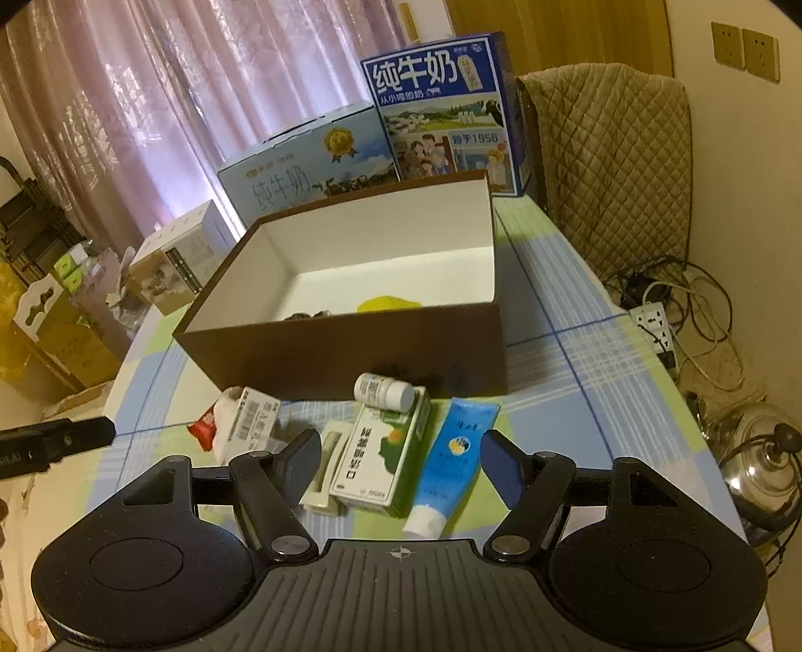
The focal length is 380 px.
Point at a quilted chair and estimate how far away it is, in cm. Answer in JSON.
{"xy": [611, 160], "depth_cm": 58.9}
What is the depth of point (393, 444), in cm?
30.0
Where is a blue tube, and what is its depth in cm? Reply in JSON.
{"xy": [448, 456], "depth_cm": 29.9}
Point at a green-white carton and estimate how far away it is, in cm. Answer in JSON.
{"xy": [383, 451], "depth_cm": 29.8}
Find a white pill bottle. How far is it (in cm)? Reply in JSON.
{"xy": [383, 391], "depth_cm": 30.9}
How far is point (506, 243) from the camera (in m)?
0.487
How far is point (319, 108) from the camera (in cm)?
123.7
